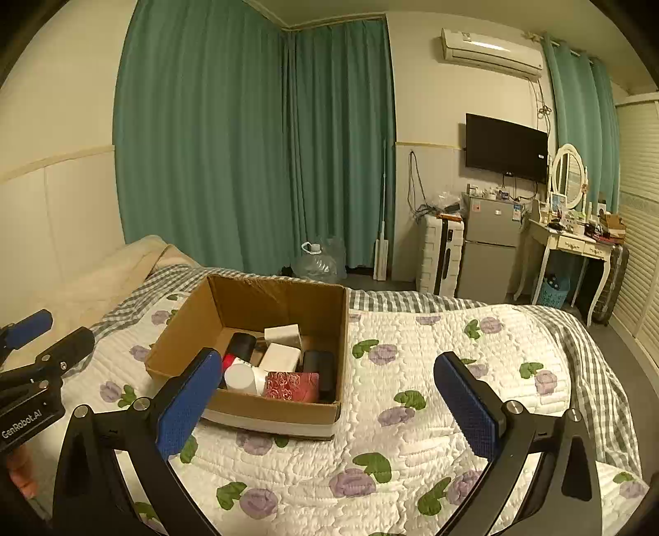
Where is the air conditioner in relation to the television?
The air conditioner is on the wall above the television.
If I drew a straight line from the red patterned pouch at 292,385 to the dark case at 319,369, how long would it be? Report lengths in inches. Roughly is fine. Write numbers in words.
Two inches.
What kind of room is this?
A bedroom
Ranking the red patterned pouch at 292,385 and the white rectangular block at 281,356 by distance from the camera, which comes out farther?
The white rectangular block.
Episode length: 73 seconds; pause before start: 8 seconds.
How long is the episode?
73 seconds
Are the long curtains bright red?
No, they are green.
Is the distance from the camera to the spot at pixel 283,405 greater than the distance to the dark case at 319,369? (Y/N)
N.
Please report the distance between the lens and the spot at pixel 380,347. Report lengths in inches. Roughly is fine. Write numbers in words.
Fifteen inches.
